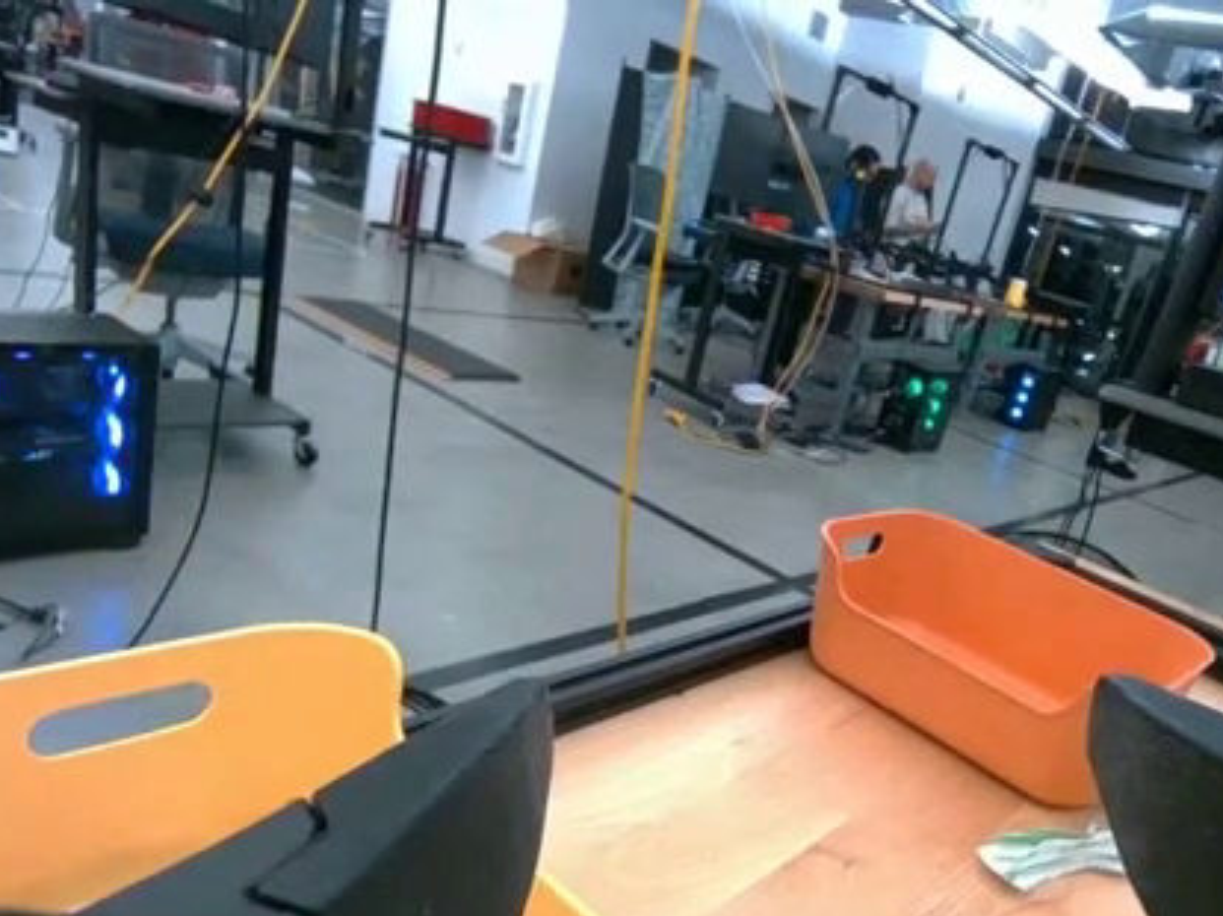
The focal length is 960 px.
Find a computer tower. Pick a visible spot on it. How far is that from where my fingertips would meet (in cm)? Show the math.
Where the fingertips would meet: pixel (817, 709), depth ≈ 11.0 cm
Computer tower: pixel (7, 397), depth ≈ 175.8 cm
Ahead = object depth - fingertip depth = 175.8 - 11.0 = 164.8 cm
Right of the fingertips ≈ -135.1 cm
Down from the fingertips ≈ -28.8 cm
Total distance = sqrt(ahead^2 + right^2 + down^2) = sqrt(164.8^2 + (-135.1)^2 + (-28.8)^2) = 215.0 cm
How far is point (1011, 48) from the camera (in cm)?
419.4
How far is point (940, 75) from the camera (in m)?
4.41
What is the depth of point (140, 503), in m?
1.99
